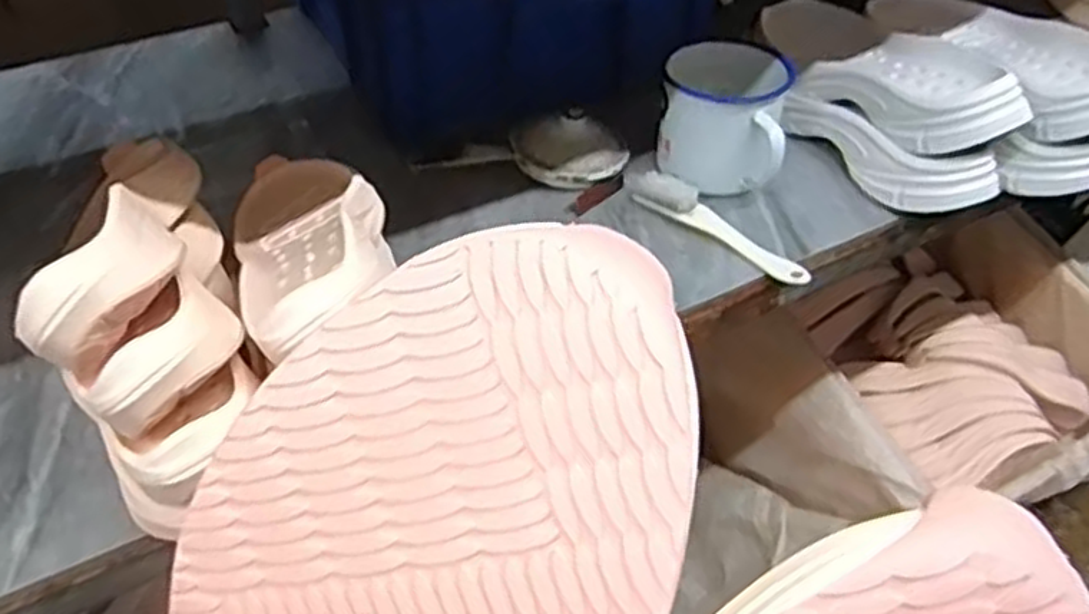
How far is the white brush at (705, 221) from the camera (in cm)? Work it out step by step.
Edges: (627, 173), (811, 277)
Real size across the line of sight ≈ 16.8 cm
Apparent size = √((811 − 627)² + (277 − 173)²) = 211 px
Focal length ≈ 920 px
Depth = focal length × real size / apparent size = 920 × 16.8 / 211 = 73.3 cm
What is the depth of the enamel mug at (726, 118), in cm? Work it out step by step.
Edges: (723, 39), (723, 196)
Real size across the line of sight ≈ 13.1 cm
Apparent size = 196 − 39 = 157 px
Depth = focal length × real size / apparent size = 920 × 13.1 / 157 = 76.8 cm
